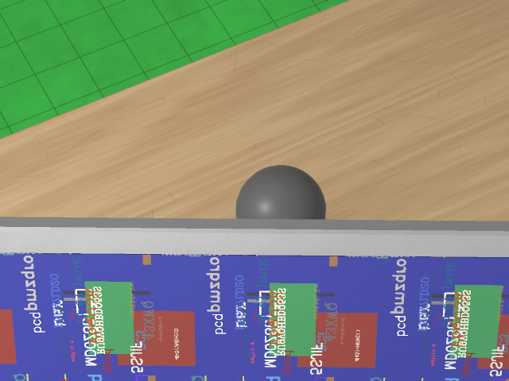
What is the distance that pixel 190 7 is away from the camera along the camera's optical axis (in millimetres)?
1963

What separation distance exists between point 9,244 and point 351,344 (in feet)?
0.376

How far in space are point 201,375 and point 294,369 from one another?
0.031 metres

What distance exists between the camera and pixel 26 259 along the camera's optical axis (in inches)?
20.38

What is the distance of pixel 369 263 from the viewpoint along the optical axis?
51.6 cm

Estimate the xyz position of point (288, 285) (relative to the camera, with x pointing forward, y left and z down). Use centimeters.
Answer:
(52.1, -1.1, 3.0)

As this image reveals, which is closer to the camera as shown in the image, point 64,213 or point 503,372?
point 503,372

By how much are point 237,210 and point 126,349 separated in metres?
0.190

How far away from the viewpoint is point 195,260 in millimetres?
517

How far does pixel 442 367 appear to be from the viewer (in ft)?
1.759

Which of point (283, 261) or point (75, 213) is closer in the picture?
point (283, 261)

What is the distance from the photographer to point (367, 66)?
31.33 inches

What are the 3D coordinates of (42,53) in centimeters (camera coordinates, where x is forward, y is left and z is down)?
(192.3, 24.8, -16.1)

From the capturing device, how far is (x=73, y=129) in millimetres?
774

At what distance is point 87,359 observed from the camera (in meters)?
0.537

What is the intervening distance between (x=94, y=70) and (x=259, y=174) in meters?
1.215

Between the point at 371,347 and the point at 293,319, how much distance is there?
1.09 inches

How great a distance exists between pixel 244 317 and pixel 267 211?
178 millimetres

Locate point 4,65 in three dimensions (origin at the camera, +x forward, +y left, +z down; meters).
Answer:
(1.913, 0.291, -0.146)

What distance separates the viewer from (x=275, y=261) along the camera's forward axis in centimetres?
51.6

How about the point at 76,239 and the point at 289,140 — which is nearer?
the point at 76,239
